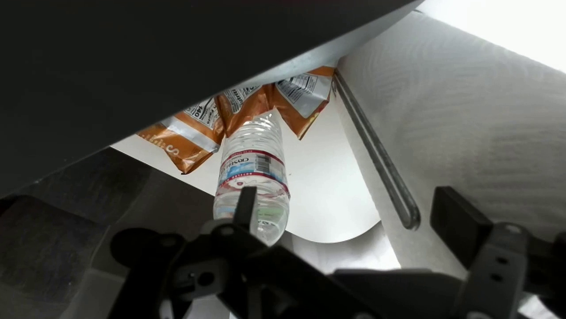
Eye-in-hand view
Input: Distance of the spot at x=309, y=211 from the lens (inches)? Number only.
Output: 18.8
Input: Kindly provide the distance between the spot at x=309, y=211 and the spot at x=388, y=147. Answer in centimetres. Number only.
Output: 28.9
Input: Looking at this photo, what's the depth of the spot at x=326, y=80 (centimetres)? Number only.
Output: 30.5
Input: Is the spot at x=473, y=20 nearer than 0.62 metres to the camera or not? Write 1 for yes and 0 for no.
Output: 1
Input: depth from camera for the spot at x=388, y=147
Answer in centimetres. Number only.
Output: 20.3
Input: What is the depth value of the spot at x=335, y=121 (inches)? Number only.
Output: 15.4
